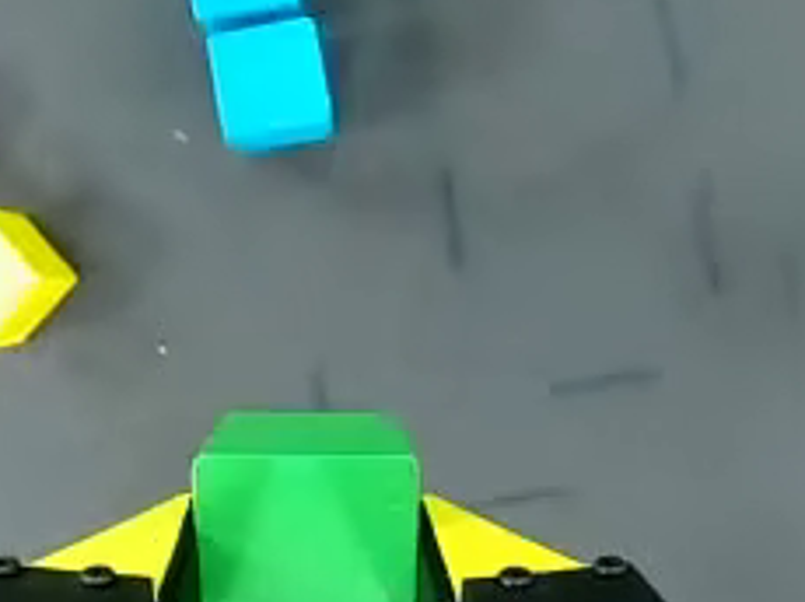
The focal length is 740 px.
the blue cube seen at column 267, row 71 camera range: 19.4 cm
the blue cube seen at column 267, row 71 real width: 3.0 cm
